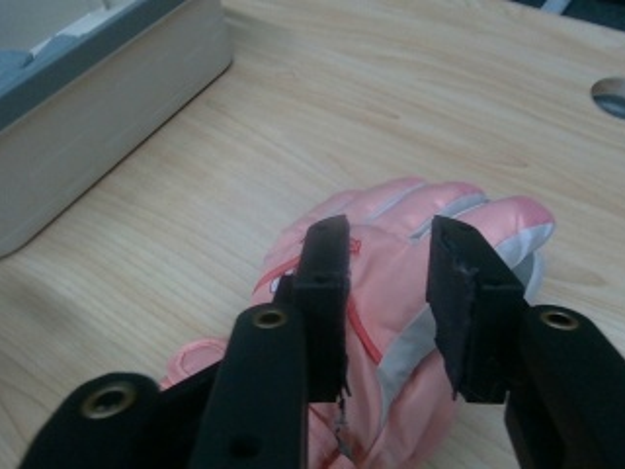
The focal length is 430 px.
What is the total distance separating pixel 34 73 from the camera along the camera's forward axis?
0.24 m

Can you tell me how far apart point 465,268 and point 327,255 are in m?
0.03

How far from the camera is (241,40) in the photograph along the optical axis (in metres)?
0.39

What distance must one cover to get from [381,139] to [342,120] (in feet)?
0.12

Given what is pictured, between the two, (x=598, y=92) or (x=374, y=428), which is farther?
(x=598, y=92)

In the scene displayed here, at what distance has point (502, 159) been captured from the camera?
28.4 cm

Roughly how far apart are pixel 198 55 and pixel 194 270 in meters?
0.17

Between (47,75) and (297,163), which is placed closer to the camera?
(47,75)

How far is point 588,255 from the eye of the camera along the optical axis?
23.9 cm

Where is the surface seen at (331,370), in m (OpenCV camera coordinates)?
(0.004, 0.025, 0.077)

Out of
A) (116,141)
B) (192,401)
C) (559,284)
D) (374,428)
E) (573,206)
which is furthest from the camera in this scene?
(116,141)

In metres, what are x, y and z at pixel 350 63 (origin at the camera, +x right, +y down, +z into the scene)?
(0.033, -0.144, 0.354)

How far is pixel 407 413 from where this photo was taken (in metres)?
0.11

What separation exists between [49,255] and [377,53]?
11.34 inches

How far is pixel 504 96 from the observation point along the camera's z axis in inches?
12.44

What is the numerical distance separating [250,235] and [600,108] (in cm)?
27.8

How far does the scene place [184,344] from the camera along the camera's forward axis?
0.24 m

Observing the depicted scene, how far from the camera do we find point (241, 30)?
0.40m

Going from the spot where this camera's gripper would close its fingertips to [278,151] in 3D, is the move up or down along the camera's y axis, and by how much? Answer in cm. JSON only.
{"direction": "up", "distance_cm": 6.6}

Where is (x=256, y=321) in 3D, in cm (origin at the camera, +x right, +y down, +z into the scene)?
(-0.9, 1.4, 7.0)

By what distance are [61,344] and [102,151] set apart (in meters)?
0.13

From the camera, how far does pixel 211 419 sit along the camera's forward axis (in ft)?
0.17

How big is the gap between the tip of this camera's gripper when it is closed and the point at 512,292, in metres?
0.04

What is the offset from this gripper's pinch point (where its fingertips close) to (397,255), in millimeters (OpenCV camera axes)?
(10, 0, 25)

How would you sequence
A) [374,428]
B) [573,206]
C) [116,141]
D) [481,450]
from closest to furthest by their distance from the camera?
[374,428] < [481,450] < [573,206] < [116,141]

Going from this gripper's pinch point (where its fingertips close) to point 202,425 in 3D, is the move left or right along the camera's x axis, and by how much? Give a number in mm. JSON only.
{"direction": "left", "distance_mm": 31}

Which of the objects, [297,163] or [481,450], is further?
[297,163]
